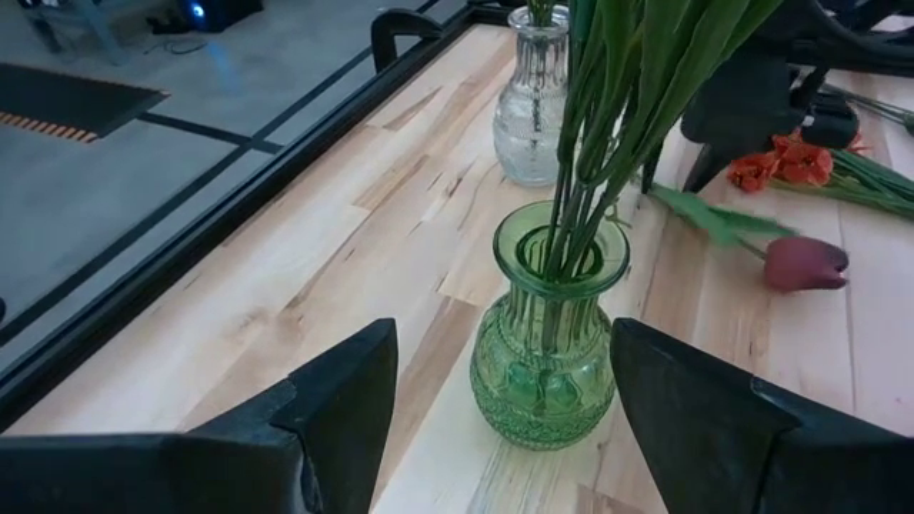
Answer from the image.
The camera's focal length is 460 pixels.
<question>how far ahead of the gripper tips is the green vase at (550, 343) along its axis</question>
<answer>7.5 cm.</answer>
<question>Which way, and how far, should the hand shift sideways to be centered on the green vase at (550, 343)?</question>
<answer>Right by 2.7 cm.</answer>
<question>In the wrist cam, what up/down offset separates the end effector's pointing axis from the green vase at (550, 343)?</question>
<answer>Down by 4.3 cm.</answer>
